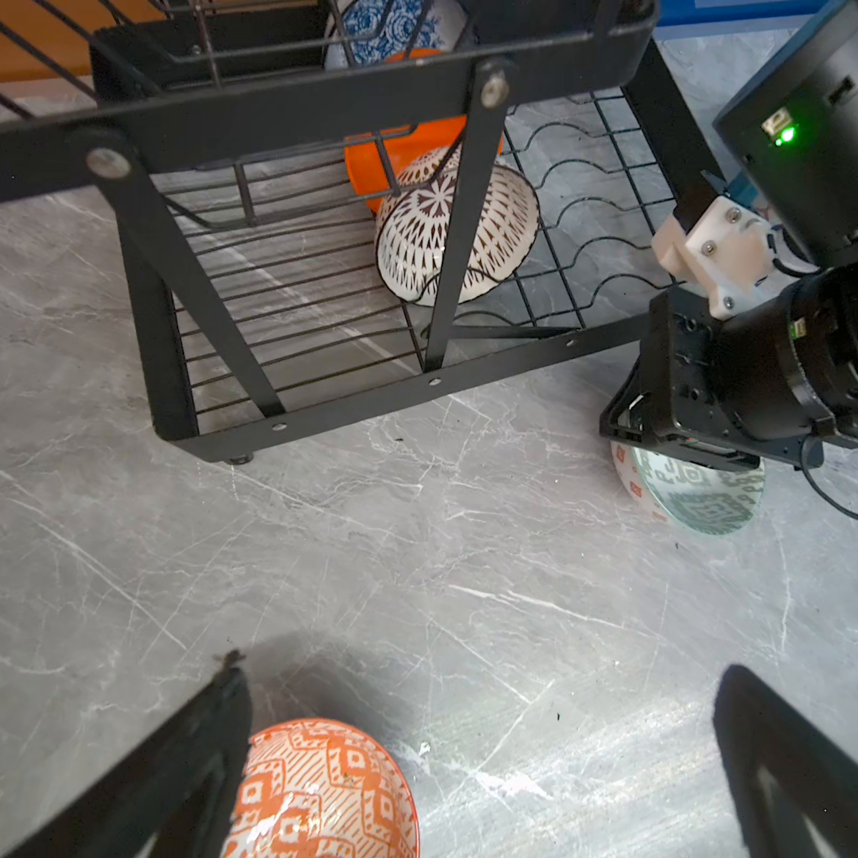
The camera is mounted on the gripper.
Right now, the white lattice bowl seen at (411, 222) is 28.2 cm from the gripper tips.
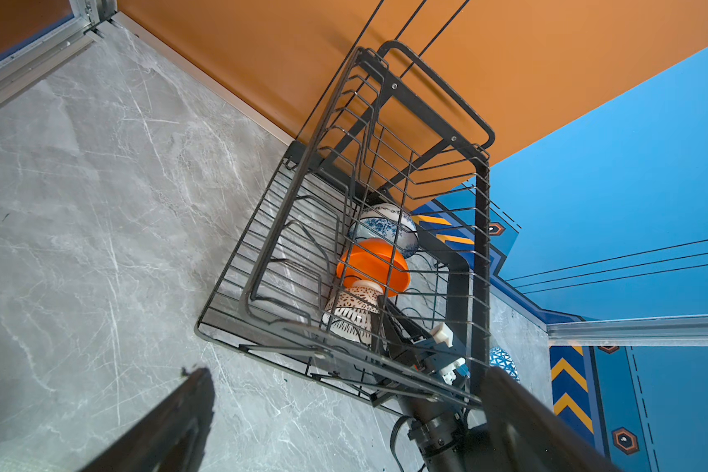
Right now, the plain orange bowl seen at (370, 257) is 32.1 cm from the gripper tips.
